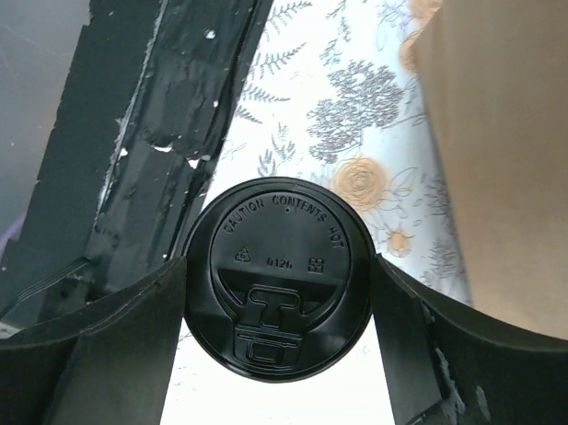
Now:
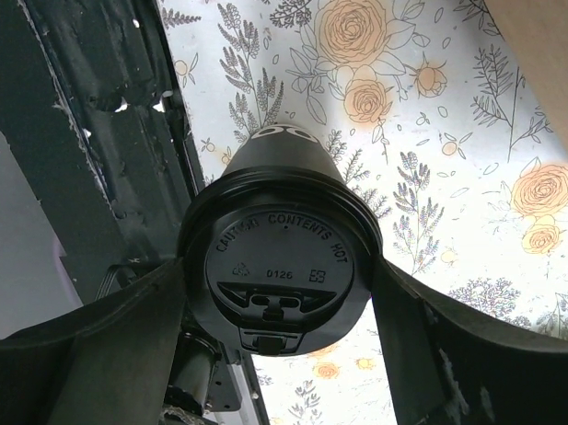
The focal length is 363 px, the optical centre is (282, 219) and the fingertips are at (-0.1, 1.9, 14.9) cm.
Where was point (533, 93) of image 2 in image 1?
[466, 288]
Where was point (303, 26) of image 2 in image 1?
[327, 164]
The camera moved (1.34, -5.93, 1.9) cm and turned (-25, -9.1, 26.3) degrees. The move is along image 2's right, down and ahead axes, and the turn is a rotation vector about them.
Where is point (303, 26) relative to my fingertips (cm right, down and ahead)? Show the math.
Match in image 1: (327, 164)
Lens distortion: small
Without the rotation = (327, 164) rotated by (25, 9.1, -26.3) degrees = (323, -56)
Disparity in y = -56 - 26 = -82 px
Pixels from centre = -56 - 219 = -275 px
Depth = (focal length · move down - pixels from centre · move ahead) / disparity = (363 · (-5.93) - (-275) · 1.9) / (-82) = (-2152.59 - (-522.5)) / (-82) = -1630.09 / (-82) = 19.9 cm
Right of the camera = (x - centre x) · depth / focal length = (303 - 282) · 19.9 / 363 = 1.2 cm
Down from the camera = (y - centre y) · depth / focal length = (26 - 219) · 19.9 / 363 = -10.6 cm
Offset = (right, down, depth) - fingertips = (1.2, -10.6, 19.9) - (-0.1, 1.9, 14.9) = (1.3, -12.5, 5.0) cm
If I closed now, would that point be between the fingertips? no
